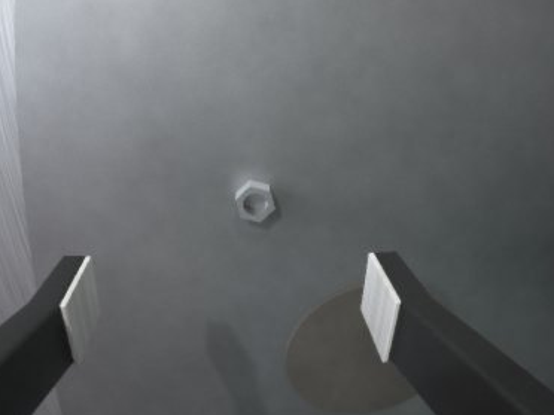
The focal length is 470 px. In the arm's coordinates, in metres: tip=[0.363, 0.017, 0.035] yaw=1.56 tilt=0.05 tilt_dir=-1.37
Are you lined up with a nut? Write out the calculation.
Nut: at (250, 211)
Going straight down, the gripper lands at: (237, 191)
Error right in the picture ≈ 0.006 m
Error up in the picture ≈ -0.009 m
Picture right, in the arm's axes = (cos(yaw), sin(yaw)) = (cos(1.56), sin(1.56)) = (0.011, 1.000)
Picture up, in the arm's axes = (-sin(yaw), cos(yaw)) = (-1.000, 0.011)
Move = error right × picture right + error up × picture up = 0.006 × (0.011, 1.000) + (-0.009) × (-1.000, 0.011) = (0.009, 0.006) m
New position = tip + move = (0.363, 0.017) + (0.009, 0.006) = (0.372, 0.023) m
Length of the move = √(0.009² + 0.006²) = 0.011 m
Lined up (within 0.02 m)? 0.011 < 0.02, so yes
